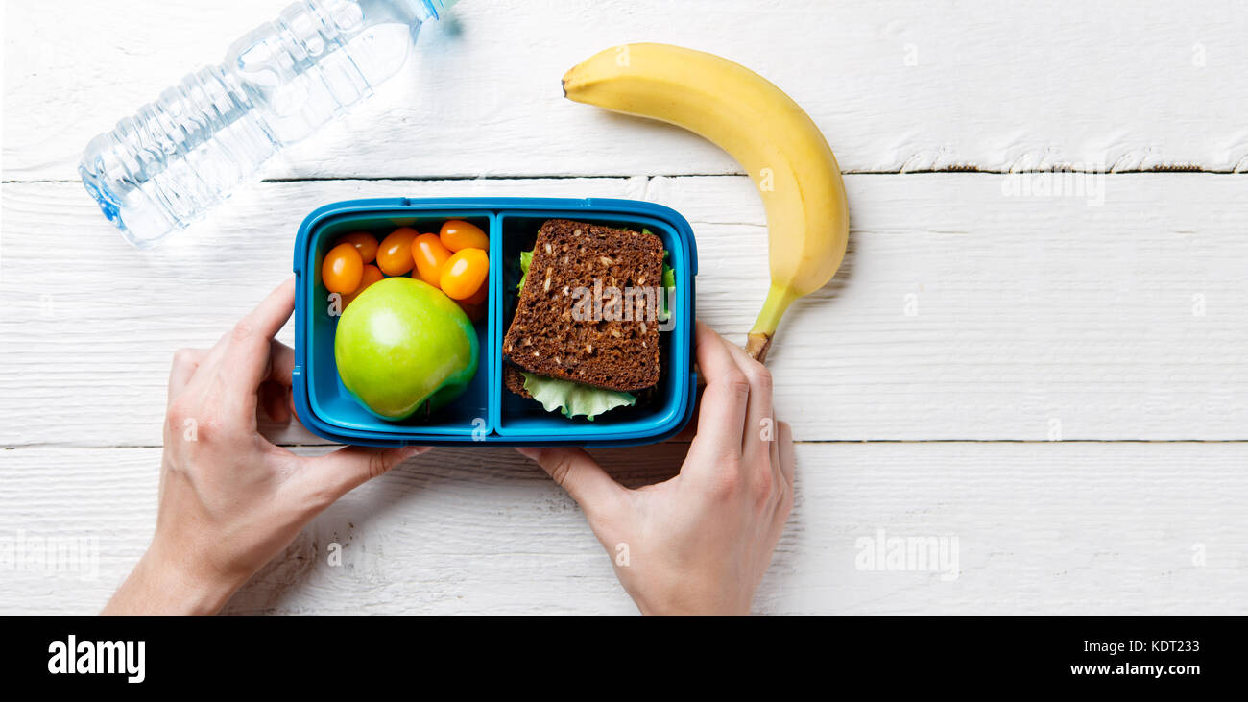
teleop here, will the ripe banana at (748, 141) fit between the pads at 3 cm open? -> No
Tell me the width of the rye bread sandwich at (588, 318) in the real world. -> 7.2 cm
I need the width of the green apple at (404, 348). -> 6.8 cm
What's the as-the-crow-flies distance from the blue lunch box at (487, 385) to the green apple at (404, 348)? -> 8.0 cm
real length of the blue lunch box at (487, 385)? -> 19.9 cm
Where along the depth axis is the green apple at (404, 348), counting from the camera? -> 43.3 cm
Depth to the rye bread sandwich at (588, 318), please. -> 46.4 cm
